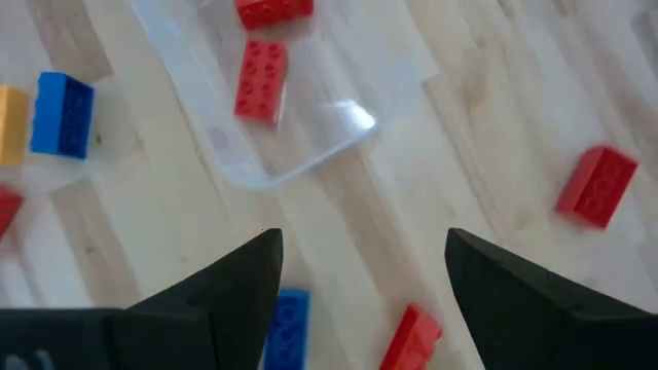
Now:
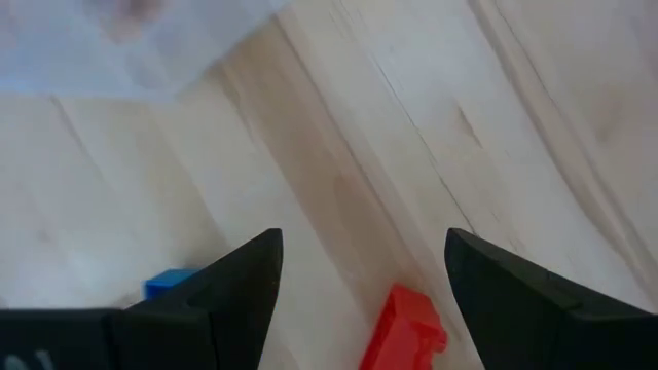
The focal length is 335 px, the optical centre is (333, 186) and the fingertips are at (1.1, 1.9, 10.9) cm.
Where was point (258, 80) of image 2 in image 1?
[340, 179]
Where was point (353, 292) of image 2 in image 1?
[385, 309]
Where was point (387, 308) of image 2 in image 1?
[404, 320]
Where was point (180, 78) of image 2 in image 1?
[289, 173]
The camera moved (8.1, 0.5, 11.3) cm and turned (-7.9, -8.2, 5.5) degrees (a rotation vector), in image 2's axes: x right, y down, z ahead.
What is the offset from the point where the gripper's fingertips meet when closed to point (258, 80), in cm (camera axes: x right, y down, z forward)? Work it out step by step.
In image 1: (340, 179)
Lens distortion: small
With the camera's turn undone = (340, 179) rotated by (7.9, 8.2, -5.5) degrees = (386, 129)
Parallax in x = 386 − 258 = 128 px
Pixels from centre = 386 − 333 = 53 px
Depth = (focal length × move right − pixels from centre × move ahead) / parallax = (335 × 8.1 − 53 × 11.3) / 128 = (2713.5 − 598.9) / 128 = 2114.6 / 128 = 16.5 cm
Right of the camera = (x − centre x) × depth / focal length = (258 − 333) × 16.5 / 335 = -3.7 cm
Down from the camera = (y − centre y) × depth / focal length = (80 − 186) × 16.5 / 335 = -5.2 cm
From the fingertips = (right, down, depth) − fingertips = (-3.7, -5.2, 16.5) − (1.1, 1.9, 10.9) = (-4.8, -7.1, 5.6) cm
Would the fingertips close on that exact spot? no
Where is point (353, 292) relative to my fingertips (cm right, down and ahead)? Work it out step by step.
In image 1: (385, 309)
Lens distortion: small
With the camera's turn undone = (385, 309) rotated by (7.9, 8.2, -5.5) degrees = (442, 254)
Parallax in x = 442 − 353 = 89 px
Pixels from centre = 442 − 333 = 109 px
Depth = (focal length × move right − pixels from centre × move ahead) / parallax = (335 × 8.1 − 109 × 11.3) / 89 = (2713.5 − 1231.7) / 89 = 1481.8 / 89 = 16.6 cm
Right of the camera = (x − centre x) × depth / focal length = (353 − 333) × 16.6 / 335 = 1.0 cm
Down from the camera = (y − centre y) × depth / focal length = (292 − 186) × 16.6 / 335 = 5.3 cm
From the fingertips = (right, down, depth) − fingertips = (1.0, 5.3, 16.6) − (1.1, 1.9, 10.9) = (-0.1, 3.4, 5.7) cm
Would the fingertips close on that exact spot? no
